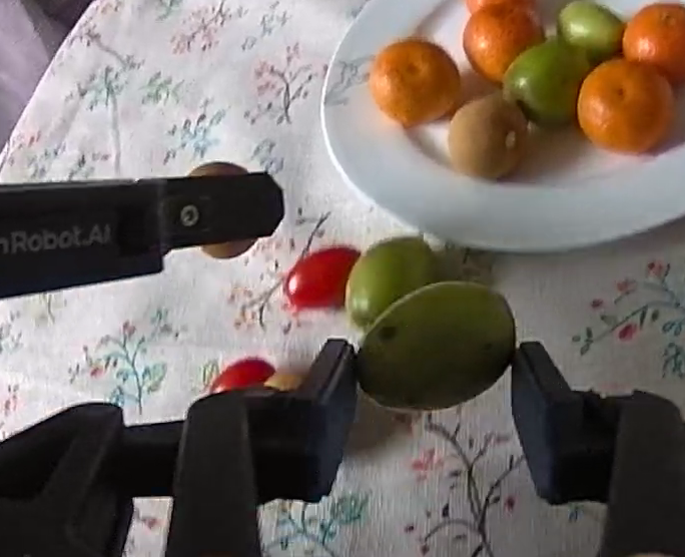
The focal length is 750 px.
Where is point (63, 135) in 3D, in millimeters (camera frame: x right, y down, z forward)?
(-168, -80, 418)

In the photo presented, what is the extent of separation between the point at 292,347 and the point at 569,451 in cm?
17.0

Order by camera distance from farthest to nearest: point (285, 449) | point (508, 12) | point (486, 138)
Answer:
1. point (508, 12)
2. point (486, 138)
3. point (285, 449)

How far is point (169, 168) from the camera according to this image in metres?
0.36

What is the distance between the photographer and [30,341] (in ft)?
1.06

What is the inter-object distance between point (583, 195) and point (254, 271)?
0.419ft

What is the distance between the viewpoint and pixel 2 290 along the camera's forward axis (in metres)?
0.12

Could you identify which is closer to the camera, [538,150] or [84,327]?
[538,150]

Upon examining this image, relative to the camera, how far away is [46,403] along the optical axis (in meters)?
0.30

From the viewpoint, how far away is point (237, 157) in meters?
0.33

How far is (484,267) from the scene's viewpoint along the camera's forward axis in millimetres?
242

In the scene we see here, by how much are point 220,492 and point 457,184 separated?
197 mm

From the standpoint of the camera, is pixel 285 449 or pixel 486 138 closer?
pixel 285 449

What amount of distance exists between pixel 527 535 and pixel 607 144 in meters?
0.13

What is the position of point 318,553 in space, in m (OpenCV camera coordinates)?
(-0.008, 0.081, 0.211)

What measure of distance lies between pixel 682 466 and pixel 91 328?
27.6 centimetres

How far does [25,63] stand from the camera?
61.7cm

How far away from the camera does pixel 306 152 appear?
1.035 ft

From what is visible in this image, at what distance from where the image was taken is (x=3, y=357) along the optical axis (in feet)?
1.07

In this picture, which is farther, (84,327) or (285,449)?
(84,327)

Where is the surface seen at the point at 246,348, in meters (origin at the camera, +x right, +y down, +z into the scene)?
(-0.035, 0.025, 0.268)

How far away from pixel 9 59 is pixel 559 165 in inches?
21.73

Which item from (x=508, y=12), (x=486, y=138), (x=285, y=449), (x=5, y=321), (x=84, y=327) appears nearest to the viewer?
(x=285, y=449)
